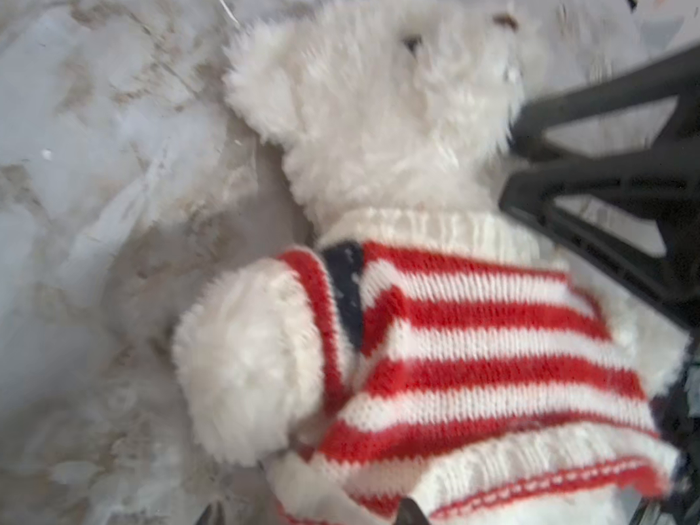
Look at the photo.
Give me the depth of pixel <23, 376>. That's 13 cm.
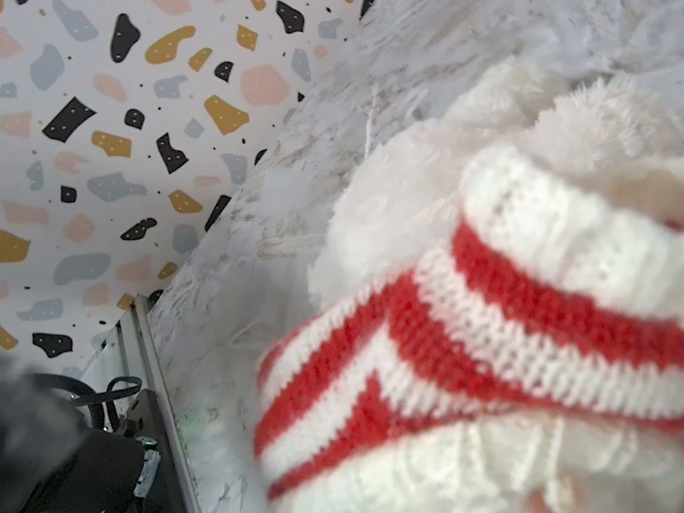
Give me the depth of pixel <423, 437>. That's 7 cm.
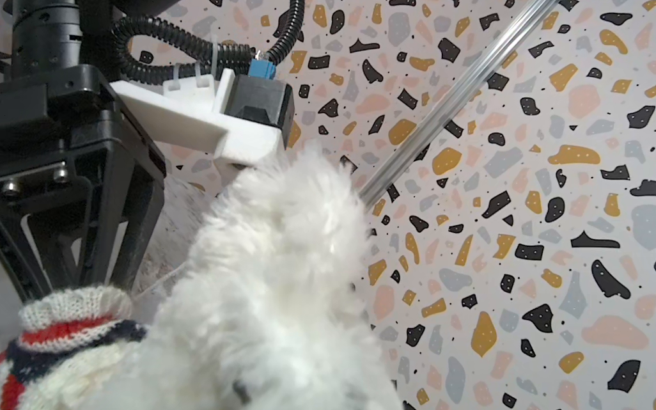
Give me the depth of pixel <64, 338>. That's 18 cm.
